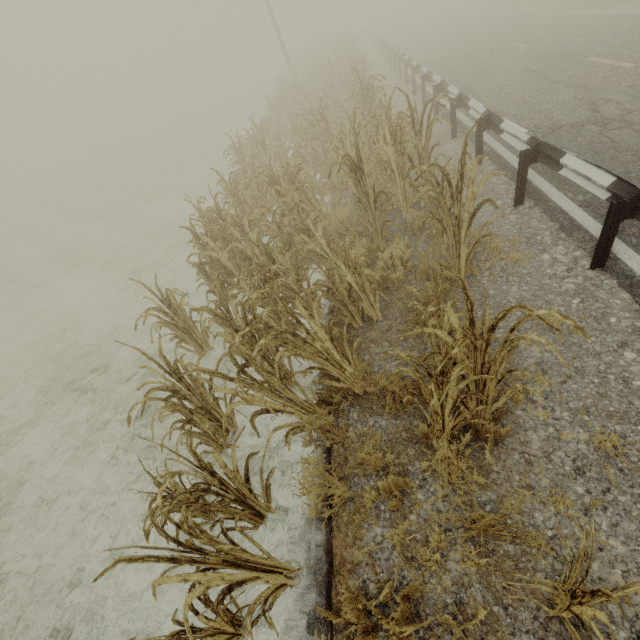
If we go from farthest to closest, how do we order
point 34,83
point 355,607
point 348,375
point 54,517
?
point 34,83
point 54,517
point 348,375
point 355,607

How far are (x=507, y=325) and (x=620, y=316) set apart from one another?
1066mm

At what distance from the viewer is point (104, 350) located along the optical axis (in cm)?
721

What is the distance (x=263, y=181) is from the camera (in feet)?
21.5

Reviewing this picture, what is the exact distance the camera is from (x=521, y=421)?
3021mm

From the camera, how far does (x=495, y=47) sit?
13195 millimetres

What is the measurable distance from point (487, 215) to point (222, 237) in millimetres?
4686

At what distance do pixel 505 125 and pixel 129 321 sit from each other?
29.5 feet

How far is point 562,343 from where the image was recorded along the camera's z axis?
3.45 meters

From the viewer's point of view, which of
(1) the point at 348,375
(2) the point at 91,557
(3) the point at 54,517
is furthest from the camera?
(3) the point at 54,517

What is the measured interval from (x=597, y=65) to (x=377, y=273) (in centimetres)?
933

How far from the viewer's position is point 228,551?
2375mm

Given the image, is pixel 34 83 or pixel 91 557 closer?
pixel 91 557

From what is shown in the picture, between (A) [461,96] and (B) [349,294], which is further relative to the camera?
(A) [461,96]

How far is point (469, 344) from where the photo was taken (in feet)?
12.1

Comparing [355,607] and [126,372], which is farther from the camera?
[126,372]

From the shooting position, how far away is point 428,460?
3021 millimetres

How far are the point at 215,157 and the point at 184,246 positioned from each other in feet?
34.9

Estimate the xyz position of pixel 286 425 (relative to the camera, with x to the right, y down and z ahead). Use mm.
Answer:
(-366, 1153, 3496)

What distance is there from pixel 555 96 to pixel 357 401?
29.9 ft
